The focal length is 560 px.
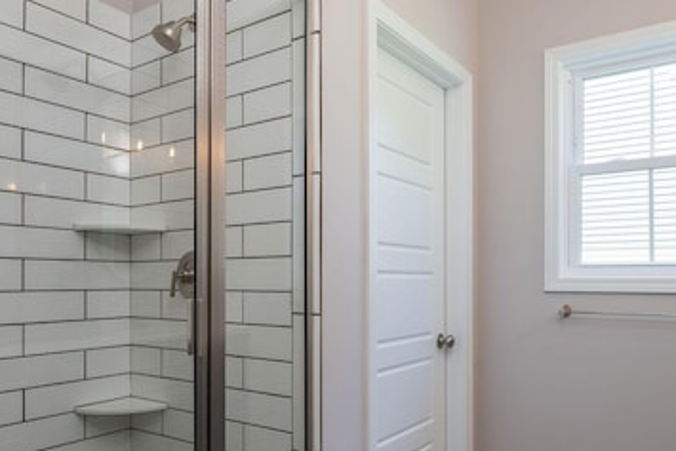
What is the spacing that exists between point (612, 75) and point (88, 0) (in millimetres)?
1987

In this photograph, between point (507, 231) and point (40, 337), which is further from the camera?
point (507, 231)

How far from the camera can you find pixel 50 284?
1.70 m

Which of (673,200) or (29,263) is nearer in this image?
(29,263)

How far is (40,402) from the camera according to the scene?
5.46 feet

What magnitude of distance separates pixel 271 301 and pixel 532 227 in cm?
131

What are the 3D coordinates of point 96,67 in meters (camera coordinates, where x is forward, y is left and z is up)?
(1.83, 0.75, 0.49)

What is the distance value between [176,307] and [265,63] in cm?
73

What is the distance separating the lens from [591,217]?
92.5 inches

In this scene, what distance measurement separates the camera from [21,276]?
65.4 inches

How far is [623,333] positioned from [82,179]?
2035 mm

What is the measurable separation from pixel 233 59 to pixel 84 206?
2.13 feet

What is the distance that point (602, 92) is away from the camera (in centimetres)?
237

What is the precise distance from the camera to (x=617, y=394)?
2.15 meters

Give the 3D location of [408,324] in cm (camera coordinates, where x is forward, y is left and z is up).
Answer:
(221, -28, -40)

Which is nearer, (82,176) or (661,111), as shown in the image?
(82,176)

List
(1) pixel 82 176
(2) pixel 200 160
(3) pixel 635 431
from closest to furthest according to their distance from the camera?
(2) pixel 200 160 → (1) pixel 82 176 → (3) pixel 635 431

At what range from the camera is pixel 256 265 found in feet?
5.20

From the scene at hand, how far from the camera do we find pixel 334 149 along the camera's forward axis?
5.57ft

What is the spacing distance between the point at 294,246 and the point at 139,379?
0.61 meters

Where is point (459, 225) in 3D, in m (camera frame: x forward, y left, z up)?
(2.46, -0.54, -0.01)

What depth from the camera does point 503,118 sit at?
251cm

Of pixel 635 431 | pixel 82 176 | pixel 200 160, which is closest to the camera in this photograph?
pixel 200 160
